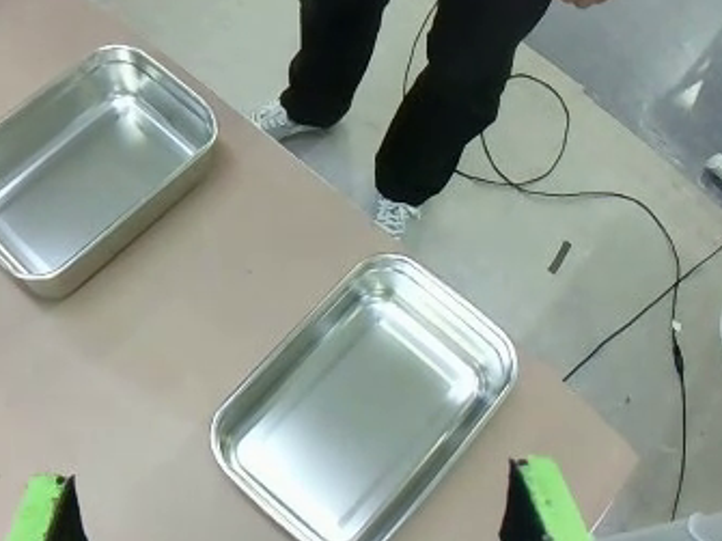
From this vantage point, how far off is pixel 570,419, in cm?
54.7 cm
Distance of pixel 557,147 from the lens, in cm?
178.8 cm
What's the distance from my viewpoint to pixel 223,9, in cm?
183.9 cm
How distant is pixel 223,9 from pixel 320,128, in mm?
436 mm
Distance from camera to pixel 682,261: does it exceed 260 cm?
no
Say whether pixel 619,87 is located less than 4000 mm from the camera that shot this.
yes
